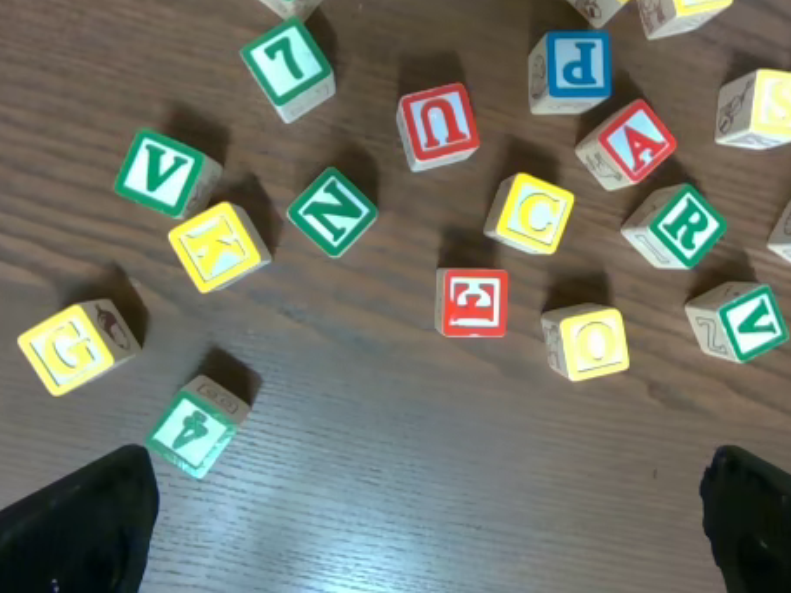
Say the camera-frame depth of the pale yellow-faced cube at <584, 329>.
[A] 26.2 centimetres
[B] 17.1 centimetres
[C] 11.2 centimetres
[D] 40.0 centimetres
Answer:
A
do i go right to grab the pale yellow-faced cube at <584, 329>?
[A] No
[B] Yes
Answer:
B
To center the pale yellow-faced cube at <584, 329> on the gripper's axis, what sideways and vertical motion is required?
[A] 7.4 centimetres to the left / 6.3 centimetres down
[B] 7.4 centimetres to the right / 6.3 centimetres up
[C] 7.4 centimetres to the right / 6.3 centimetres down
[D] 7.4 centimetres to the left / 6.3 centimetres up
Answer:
C
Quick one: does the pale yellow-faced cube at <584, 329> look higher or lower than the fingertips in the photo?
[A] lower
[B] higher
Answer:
B
